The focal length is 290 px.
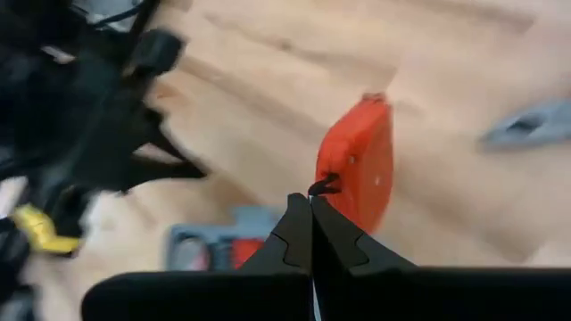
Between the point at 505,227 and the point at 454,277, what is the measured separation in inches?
7.42

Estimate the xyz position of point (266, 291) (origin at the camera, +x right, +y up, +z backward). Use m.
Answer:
(-0.002, -0.016, -0.035)

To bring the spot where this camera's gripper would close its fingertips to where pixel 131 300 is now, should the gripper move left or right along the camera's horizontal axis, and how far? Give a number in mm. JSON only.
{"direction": "left", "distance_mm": 29}

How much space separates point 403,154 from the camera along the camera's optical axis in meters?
0.21

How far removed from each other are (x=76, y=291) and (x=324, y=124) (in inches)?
14.53

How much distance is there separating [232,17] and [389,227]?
266 millimetres

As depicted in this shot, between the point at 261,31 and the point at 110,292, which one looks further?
the point at 261,31

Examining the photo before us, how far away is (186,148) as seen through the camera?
12.38 inches

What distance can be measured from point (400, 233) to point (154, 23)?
0.38 meters

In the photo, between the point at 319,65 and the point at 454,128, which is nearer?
the point at 454,128

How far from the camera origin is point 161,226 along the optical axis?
312 mm

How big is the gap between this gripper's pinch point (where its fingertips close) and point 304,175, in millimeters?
138

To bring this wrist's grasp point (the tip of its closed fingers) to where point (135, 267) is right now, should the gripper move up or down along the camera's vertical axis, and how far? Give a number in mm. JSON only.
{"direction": "down", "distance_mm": 99}

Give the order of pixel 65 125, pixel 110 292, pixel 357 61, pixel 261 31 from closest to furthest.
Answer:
pixel 110 292 → pixel 65 125 → pixel 357 61 → pixel 261 31

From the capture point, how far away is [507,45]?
0.20 metres

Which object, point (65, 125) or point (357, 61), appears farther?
point (357, 61)

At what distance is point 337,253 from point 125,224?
34.1cm

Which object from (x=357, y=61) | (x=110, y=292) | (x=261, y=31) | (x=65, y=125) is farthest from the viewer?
(x=261, y=31)

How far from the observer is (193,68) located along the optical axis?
1.083 ft

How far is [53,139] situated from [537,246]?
295mm

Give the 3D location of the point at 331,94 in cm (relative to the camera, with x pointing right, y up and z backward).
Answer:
(4.0, 5.7, -24.8)

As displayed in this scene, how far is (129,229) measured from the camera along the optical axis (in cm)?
33.4

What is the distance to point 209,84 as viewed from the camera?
31.4 centimetres

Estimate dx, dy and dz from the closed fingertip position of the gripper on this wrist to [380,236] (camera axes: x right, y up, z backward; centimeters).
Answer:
(6.0, -3.6, -10.3)

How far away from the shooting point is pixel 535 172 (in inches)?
7.04

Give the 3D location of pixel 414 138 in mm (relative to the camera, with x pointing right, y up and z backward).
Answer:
(96, 17, -213)

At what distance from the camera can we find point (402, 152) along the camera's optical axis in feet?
0.71
